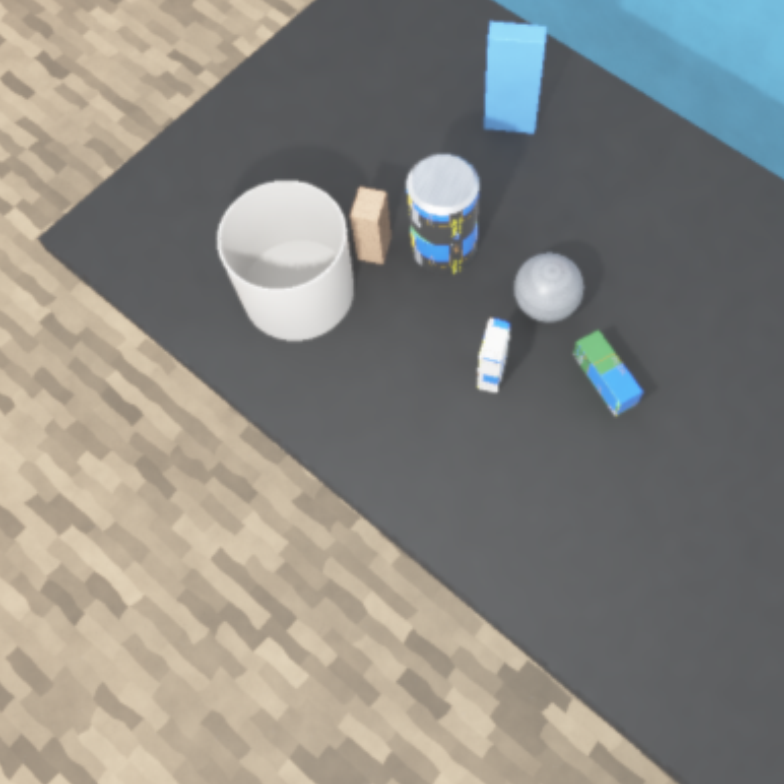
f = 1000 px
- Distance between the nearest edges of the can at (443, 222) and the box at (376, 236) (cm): 2.3
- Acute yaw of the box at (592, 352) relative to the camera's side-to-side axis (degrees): 61
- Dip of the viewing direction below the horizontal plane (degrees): 68
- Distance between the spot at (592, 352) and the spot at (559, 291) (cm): 6.5
